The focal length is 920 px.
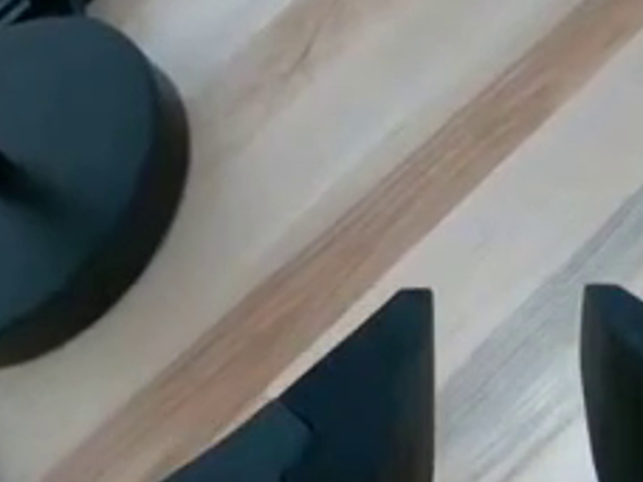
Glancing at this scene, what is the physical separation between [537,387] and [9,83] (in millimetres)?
260

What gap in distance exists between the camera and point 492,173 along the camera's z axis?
0.317m

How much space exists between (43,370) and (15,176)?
0.078 metres

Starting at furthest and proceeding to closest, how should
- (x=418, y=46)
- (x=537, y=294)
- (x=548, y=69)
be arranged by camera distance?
(x=418, y=46) > (x=548, y=69) > (x=537, y=294)

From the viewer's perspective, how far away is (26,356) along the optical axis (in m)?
0.366

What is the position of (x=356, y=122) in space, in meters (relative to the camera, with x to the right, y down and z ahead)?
(0.015, -0.046, 0.352)

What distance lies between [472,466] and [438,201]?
9.3 centimetres

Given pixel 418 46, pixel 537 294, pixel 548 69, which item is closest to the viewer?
pixel 537 294

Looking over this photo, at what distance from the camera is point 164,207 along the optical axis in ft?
1.196

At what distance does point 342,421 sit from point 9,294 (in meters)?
0.303

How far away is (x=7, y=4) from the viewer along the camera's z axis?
43.7 centimetres

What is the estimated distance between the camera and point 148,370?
0.345m

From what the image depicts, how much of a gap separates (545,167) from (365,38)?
10.2 centimetres

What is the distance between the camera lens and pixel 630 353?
0.277 feet

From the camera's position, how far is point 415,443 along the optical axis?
8.4 centimetres

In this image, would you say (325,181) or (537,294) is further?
(325,181)

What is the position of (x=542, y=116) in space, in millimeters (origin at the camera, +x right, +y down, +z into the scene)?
(80, -44, 318)

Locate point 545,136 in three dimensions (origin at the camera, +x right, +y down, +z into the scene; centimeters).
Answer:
(8.0, -3.7, 31.5)

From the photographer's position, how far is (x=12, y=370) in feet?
1.219

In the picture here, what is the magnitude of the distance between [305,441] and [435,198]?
0.847ft

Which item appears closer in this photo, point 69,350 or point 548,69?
point 548,69

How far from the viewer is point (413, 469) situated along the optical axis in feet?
0.271

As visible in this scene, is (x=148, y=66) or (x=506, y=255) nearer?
(x=506, y=255)
